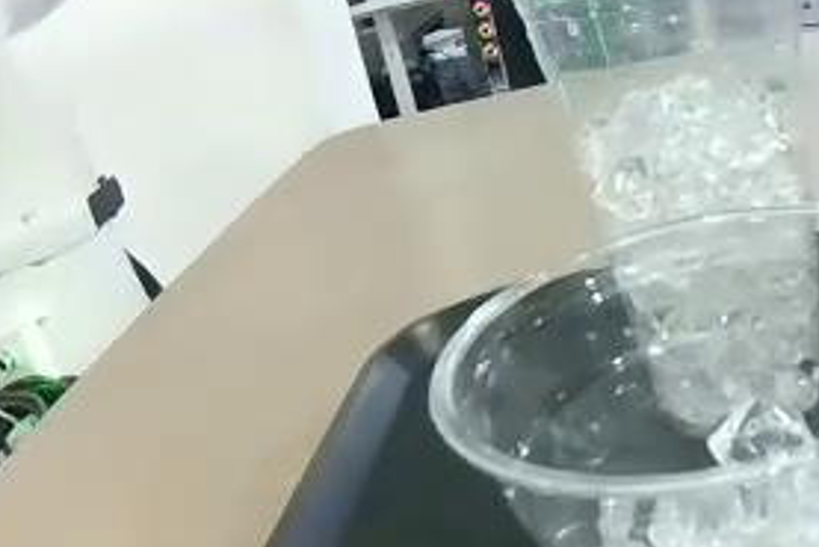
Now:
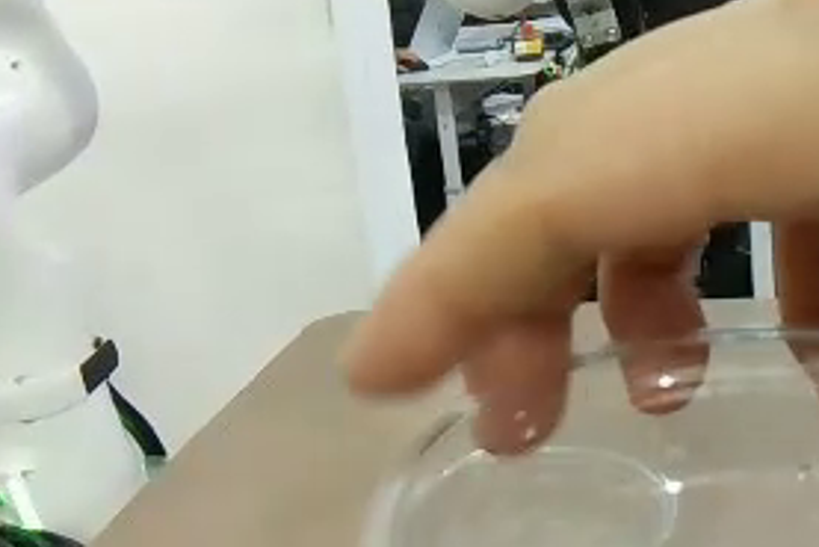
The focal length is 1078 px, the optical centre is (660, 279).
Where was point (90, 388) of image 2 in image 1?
[99, 222]
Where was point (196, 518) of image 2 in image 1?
[238, 281]
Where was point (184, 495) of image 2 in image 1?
[220, 272]
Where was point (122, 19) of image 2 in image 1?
out of view
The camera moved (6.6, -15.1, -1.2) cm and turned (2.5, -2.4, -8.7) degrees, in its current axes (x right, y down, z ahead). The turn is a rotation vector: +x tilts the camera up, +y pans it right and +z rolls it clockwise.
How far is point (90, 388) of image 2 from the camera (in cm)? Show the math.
In image 1: (99, 222)
Lens distortion: too large to triangulate
Depth by eye ≈ 74.9 cm
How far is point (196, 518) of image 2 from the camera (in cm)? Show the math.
In image 1: (238, 281)
Lens distortion: too large to triangulate
Depth by eye ≈ 59.5 cm
